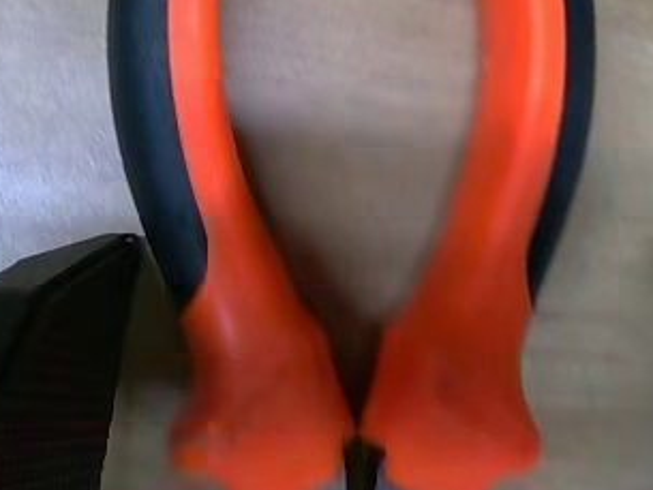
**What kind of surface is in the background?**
A plain, light greyish-beige surface

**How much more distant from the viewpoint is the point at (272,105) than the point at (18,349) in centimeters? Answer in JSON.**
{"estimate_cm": 3.9}

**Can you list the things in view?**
A tool with a pair of orange and black handles, like pliers, and a dark angular piece that is probably part of the gripper.

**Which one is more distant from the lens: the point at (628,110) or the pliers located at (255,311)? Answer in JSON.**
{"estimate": "point at (628,110)"}

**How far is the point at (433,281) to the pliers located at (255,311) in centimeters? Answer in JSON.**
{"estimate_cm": 2.2}

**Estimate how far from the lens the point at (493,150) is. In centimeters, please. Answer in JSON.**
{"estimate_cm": 10.0}

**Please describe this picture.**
This is a slightly blurry close-up of two curved orange and black tool handles, which look like those of pliers, against a pale surface. The handles come close together near the bottom of the picture, where the rest of the tool is cut off. A dark angular shape, likely a gripper finger, pokes in at the lower left.

